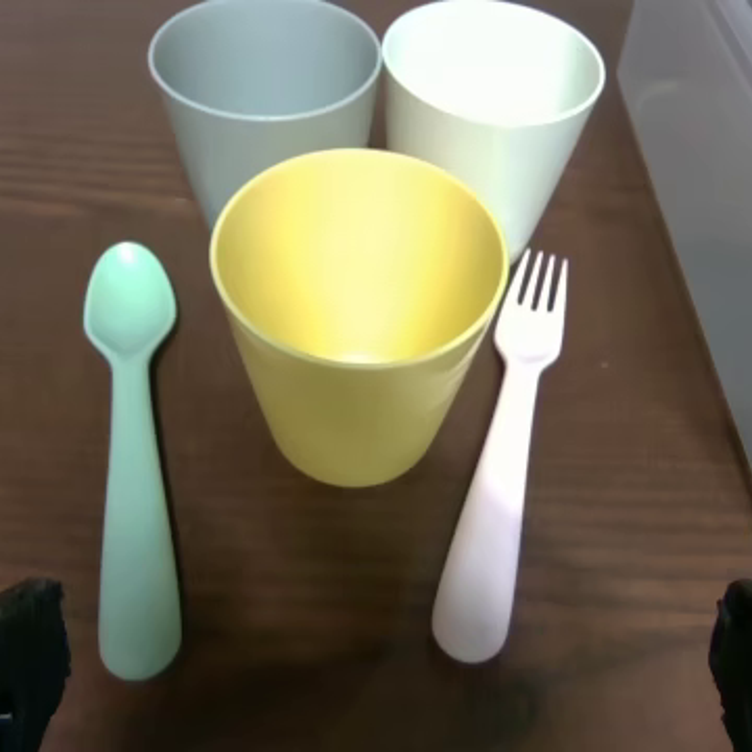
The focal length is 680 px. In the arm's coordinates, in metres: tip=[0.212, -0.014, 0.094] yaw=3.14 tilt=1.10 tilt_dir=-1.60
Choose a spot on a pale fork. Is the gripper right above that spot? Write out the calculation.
Pale fork: pixel (475, 594)
Where the gripper would land: (351, 742)
Error right in the picture: about 0.036 m
Error up in the picture: about 0.039 m
Picture right, in the arm's axes = (cos(yaw), sin(yaw)) = (cos(3.14), sin(3.14)) = (-1.000, 0.002)
Picture up, in the arm's axes = (-sin(yaw), cos(yaw)) = (-0.002, -1.000)
Move = error right * picture right + error up * picture up = 0.036 * (-1.000, 0.002) + 0.039 * (-0.002, -1.000) = (-0.036, -0.039) m
Target = tip + move = (0.212, -0.014) + (-0.036, -0.039) = (0.176, -0.053) m
Length of the move = sqrt((-0.036)^2 + (-0.039)^2) = 0.053 m
Lined up (within 0.02 m)? 0.053 >= 0.02, so no
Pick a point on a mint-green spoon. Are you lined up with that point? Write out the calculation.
Mint-green spoon: pixel (132, 303)
Where the gripper would land: (351, 742)
Error right in the picture: about -0.085 m
Error up in the picture: about 0.141 m
Picture right, in the arm's axes = (cos(yaw), sin(yaw)) = (cos(3.14), sin(3.14)) = (-1.000, 0.002)
Picture up, in the arm's axes = (-sin(yaw), cos(yaw)) = (-0.002, -1.000)
Move = error right * picture right + error up * picture up = -0.085 * (-1.000, 0.002) + 0.141 * (-0.002, -1.000) = (0.085, -0.141) m
Target = tip + move = (0.212, -0.014) + (0.085, -0.141) = (0.297, -0.155) m
Length of the move = sqrt(0.085^2 + (-0.141)^2) = 0.165 m
Lined up (within 0.02 m)? 0.165 >= 0.02, so no
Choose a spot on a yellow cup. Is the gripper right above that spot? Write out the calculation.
Yellow cup: pixel (360, 243)
Where the gripper would land: (351, 742)
Error right in the picture: about -0.002 m
Error up in the picture: about 0.128 m
Picture right, in the arm's axes = (cos(yaw), sin(yaw)) = (cos(3.14), sin(3.14)) = (-1.000, 0.002)
Picture up, in the arm's axes = (-sin(yaw), cos(yaw)) = (-0.002, -1.000)
Move = error right * picture right + error up * picture up = -0.002 * (-1.000, 0.002) + 0.128 * (-0.002, -1.000) = (0.002, -0.128) m
Target = tip + move = (0.212, -0.014) + (0.002, -0.128) = (0.214, -0.142) m
Length of the move = sqrt(0.002^2 + (-0.128)^2) = 0.128 m
Lined up (within 0.02 m)? 0.128 >= 0.02, so no
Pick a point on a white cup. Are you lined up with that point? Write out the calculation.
White cup: pixel (494, 72)
Where the gripper would land: (351, 742)
Error right in the picture: about 0.047 m
Error up in the picture: about 0.219 m
Picture right, in the arm's axes = (cos(yaw), sin(yaw)) = (cos(3.14), sin(3.14)) = (-1.000, 0.002)
Picture up, in the arm's axes = (-sin(yaw), cos(yaw)) = (-0.002, -1.000)
Move = error right * picture right + error up * picture up = 0.047 * (-1.000, 0.002) + 0.219 * (-0.002, -1.000) = (-0.047, -0.219) m
Target = tip + move = (0.212, -0.014) + (-0.047, -0.219) = (0.165, -0.233) m
Length of the move = sqrt((-0.047)^2 + (-0.219)^2) = 0.224 m
Lined up (within 0.02 m)? 0.224 >= 0.02, so no
